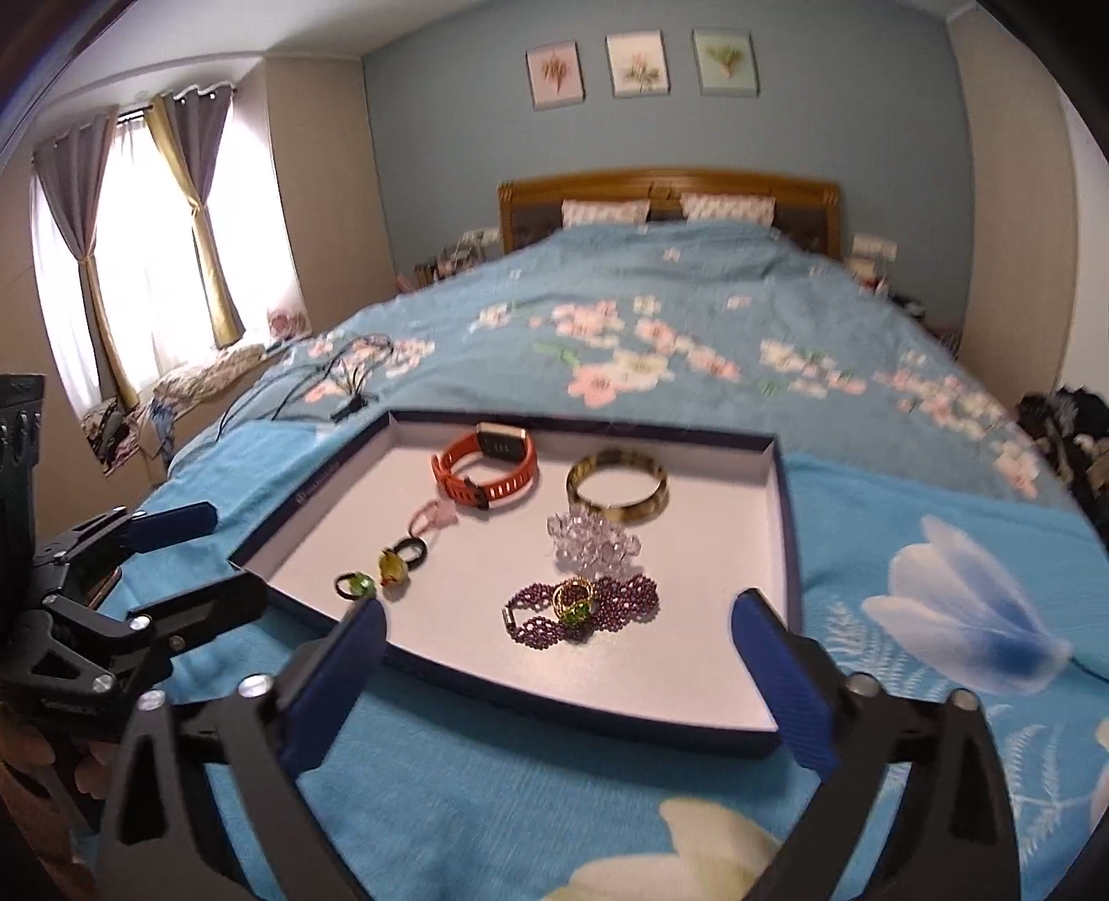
From the camera, how far is the yellow charm? Roughly is fine.
8 inches
Report the depth value at the orange watch. Roughly is fine.
11 inches
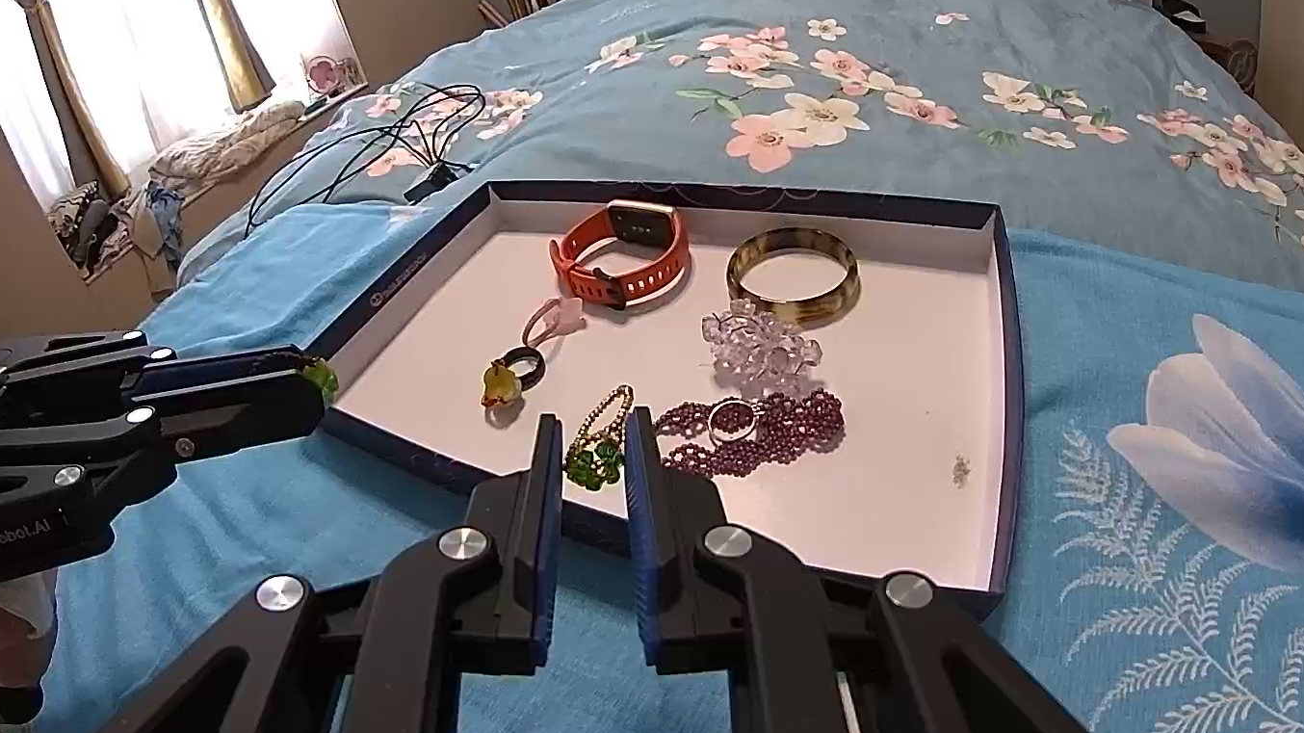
From the camera, how far is the orange watch? Roughly is fine.
12 inches
Report the depth value at the yellow charm located at x=502, y=386. Roughly is fine.
10 inches
